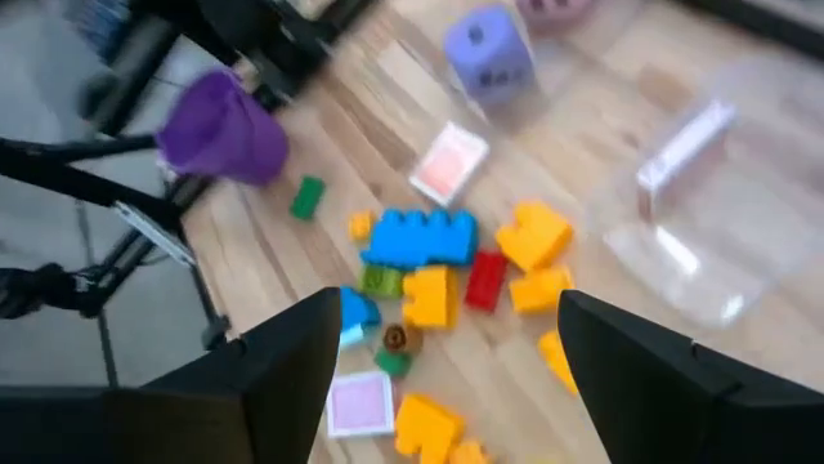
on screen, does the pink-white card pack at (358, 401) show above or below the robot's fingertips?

Below.

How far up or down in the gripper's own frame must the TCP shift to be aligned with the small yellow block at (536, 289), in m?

0.140 m down.

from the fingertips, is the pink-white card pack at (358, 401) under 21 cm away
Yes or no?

No.

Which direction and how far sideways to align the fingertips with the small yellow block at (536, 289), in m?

0.110 m right.

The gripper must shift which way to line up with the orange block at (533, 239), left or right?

Right.

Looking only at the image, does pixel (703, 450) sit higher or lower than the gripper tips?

Lower.

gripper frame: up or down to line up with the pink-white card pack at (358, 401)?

Down.

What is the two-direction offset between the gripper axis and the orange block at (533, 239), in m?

0.112 m right and 0.100 m down.

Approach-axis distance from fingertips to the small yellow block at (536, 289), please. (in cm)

27.3 cm.

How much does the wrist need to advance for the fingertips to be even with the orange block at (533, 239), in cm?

30.5 cm.

